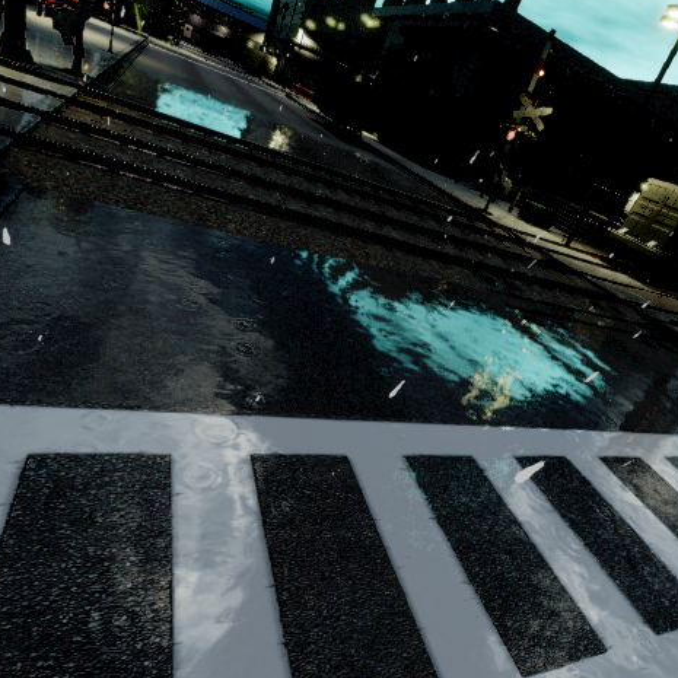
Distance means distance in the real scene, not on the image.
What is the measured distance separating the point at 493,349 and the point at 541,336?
2061 millimetres

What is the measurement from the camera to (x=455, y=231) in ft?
49.9

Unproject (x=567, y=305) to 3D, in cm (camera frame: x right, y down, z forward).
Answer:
(603, -89, 1168)

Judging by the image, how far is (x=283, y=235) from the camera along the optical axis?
339 inches

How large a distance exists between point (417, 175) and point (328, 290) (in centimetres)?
2143

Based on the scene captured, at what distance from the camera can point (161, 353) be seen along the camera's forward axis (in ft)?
14.8

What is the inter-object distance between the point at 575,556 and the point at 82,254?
599 cm

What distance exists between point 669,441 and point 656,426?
1.14ft

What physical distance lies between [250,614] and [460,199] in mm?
22549

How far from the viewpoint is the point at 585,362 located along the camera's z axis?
8.28 m

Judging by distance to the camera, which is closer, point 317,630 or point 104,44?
point 317,630

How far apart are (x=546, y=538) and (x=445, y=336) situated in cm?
370

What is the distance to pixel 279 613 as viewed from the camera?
2733 mm

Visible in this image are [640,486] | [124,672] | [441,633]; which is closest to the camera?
[124,672]

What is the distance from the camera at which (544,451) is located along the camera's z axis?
5133 mm

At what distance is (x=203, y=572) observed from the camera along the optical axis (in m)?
2.82

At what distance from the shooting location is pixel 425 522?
3.65 meters

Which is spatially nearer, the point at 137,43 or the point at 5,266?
the point at 5,266

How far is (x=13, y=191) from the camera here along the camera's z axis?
21.0 feet

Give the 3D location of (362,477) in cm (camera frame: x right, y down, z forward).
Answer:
(21, 114, 388)

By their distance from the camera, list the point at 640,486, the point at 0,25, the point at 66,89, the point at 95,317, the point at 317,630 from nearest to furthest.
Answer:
the point at 317,630
the point at 95,317
the point at 640,486
the point at 66,89
the point at 0,25

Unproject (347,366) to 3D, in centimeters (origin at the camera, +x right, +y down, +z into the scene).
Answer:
(13, 31, 538)

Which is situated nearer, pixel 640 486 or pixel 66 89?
pixel 640 486
